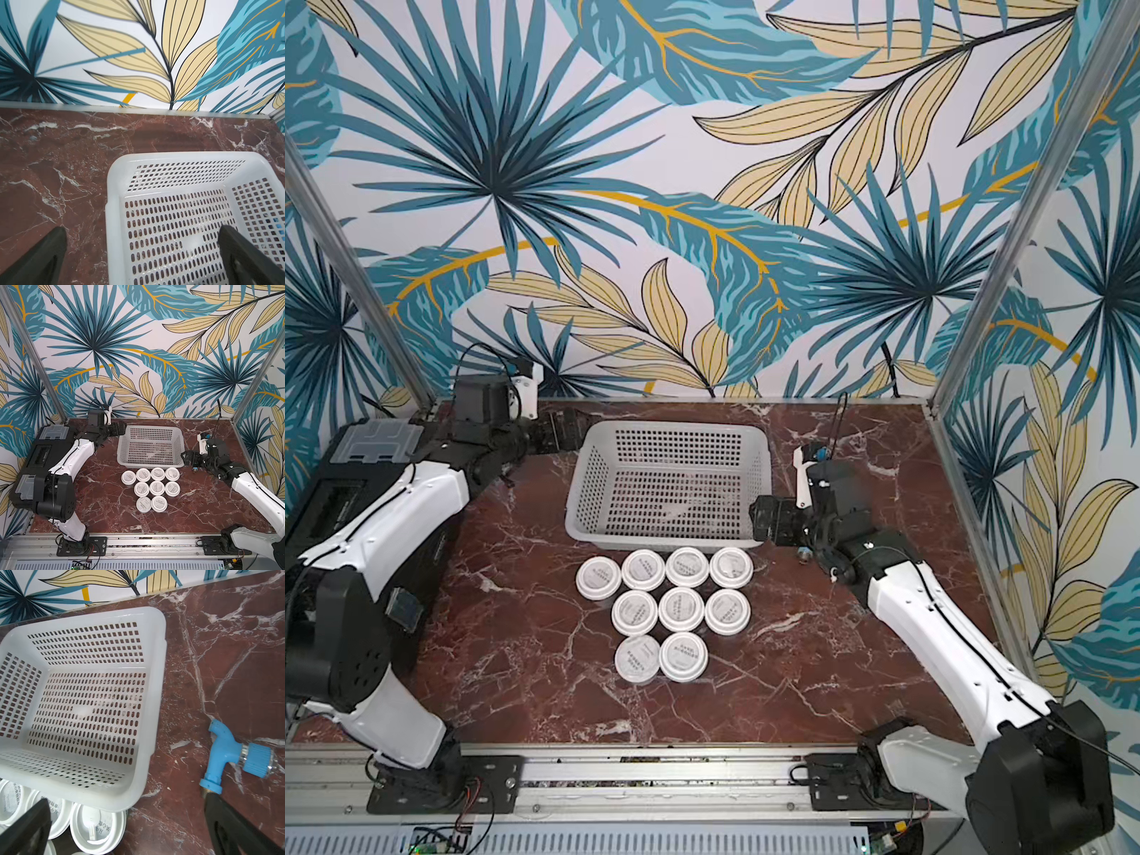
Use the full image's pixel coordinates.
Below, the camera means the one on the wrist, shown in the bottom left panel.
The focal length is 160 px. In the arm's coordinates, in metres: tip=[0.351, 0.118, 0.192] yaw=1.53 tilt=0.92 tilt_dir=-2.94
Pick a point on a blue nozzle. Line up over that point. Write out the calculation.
Blue nozzle: at (222, 750)
Spot straight below the gripper: (161, 792)
Offset right in the image ~ 0.091 m
Offset up in the image ~ 0.052 m
Image right, in the arm's axes = (cos(yaw), sin(yaw)) = (cos(1.53), sin(1.53)) = (0.041, 0.999)
Image up, in the arm's axes = (-sin(yaw), cos(yaw)) = (-0.999, 0.041)
Move = offset right * image right + offset up * image up = 0.091 * (0.041, 0.999) + 0.052 * (-0.999, 0.041) = (-0.048, 0.093) m
Target = tip + move = (0.351, 0.118) + (-0.048, 0.093) = (0.303, 0.211) m
Distance to move = sqrt((-0.048)**2 + 0.093**2) = 0.105 m
Lined up already (within 0.02 m)? 0.105 >= 0.02, so no
